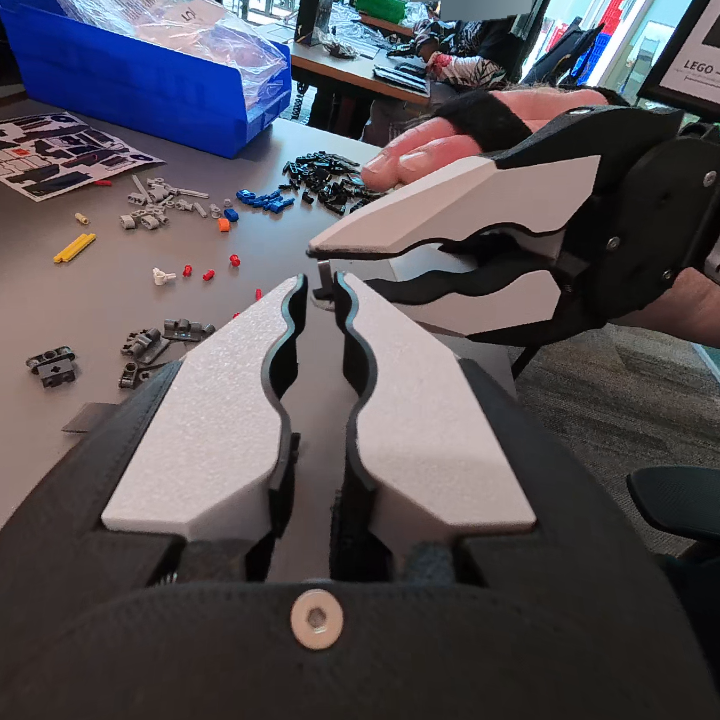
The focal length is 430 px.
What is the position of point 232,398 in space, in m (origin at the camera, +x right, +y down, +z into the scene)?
(-0.026, 0.007, 0.084)

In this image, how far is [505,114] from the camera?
0.519ft

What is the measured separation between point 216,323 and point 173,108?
0.325 m

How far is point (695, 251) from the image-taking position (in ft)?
0.621

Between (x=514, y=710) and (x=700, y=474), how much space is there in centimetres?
61.9

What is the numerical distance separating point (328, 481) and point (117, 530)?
18.7cm

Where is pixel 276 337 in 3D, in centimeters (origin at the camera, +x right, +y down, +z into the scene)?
(-2.1, -0.6, 10.0)

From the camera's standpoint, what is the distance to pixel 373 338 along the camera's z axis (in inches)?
4.02

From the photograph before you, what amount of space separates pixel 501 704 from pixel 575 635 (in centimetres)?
1.3

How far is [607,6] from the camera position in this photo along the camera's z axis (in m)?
3.846

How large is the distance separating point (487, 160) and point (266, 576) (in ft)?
0.634

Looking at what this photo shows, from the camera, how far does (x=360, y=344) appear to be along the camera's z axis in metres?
0.101

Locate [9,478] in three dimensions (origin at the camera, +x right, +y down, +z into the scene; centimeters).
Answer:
(-16.6, 5.4, 19.2)

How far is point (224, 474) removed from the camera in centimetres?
7.0

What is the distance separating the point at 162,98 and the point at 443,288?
1.538ft

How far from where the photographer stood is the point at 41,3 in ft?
1.441

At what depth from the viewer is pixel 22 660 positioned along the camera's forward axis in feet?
0.161

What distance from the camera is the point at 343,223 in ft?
0.455
